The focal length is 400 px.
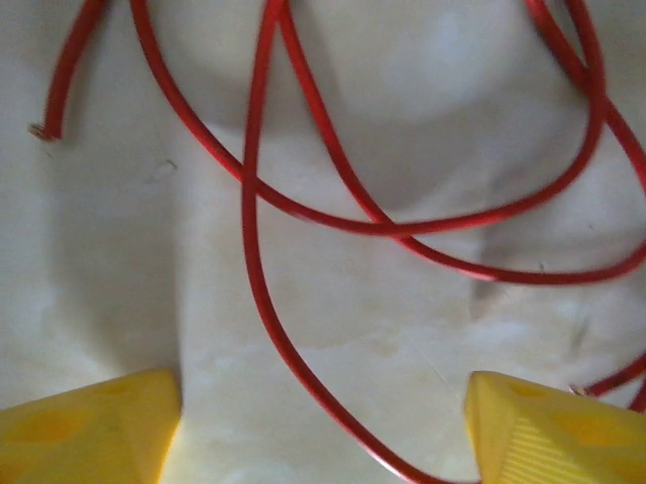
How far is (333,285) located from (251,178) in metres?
0.031

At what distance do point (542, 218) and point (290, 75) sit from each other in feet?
0.228

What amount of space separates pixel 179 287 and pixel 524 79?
3.69 inches

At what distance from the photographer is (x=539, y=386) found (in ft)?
0.263

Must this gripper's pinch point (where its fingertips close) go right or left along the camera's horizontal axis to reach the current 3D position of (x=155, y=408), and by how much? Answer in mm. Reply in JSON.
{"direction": "left", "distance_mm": 34}

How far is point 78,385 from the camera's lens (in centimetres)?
9.0

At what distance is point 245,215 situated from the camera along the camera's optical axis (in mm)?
85

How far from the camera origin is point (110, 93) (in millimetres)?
83

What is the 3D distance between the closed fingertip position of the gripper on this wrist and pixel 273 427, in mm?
15

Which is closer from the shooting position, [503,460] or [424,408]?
[503,460]

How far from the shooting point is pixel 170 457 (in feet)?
0.309

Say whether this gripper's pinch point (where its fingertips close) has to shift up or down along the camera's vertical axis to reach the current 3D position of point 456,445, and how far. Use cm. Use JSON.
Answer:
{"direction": "down", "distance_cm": 1.8}

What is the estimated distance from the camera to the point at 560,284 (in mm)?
97

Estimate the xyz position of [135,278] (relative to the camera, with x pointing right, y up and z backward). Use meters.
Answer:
(-0.040, -0.007, -0.088)

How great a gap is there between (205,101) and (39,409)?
0.221ft

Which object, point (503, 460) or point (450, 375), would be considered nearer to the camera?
point (503, 460)

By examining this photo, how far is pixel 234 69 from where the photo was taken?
3.36 inches

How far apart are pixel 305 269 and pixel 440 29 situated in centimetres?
6.3

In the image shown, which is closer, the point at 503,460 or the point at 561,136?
the point at 503,460

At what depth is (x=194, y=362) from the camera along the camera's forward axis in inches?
3.63

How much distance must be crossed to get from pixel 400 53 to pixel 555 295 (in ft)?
0.233

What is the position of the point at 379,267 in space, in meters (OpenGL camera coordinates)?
(0.015, -0.005, -0.094)

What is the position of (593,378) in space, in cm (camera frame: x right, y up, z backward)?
(7.4, -3.5, -10.4)

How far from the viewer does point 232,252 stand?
90 mm

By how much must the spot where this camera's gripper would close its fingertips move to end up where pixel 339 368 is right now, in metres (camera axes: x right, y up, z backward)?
(0.005, 0.004, -0.003)
